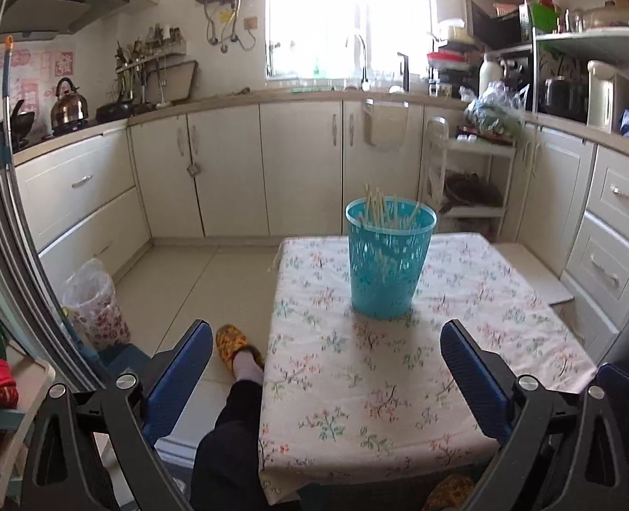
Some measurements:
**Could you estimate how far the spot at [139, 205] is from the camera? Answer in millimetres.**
Looks like 1347 mm.

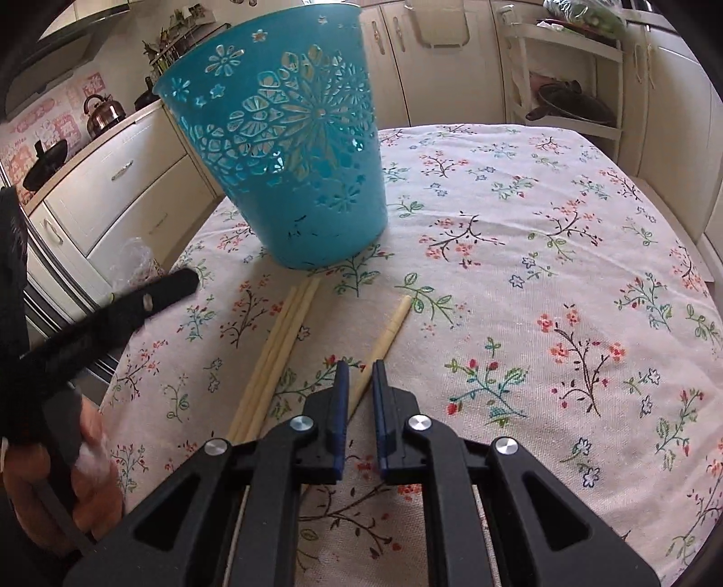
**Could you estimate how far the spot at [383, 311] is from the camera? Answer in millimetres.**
Looks like 153 mm.

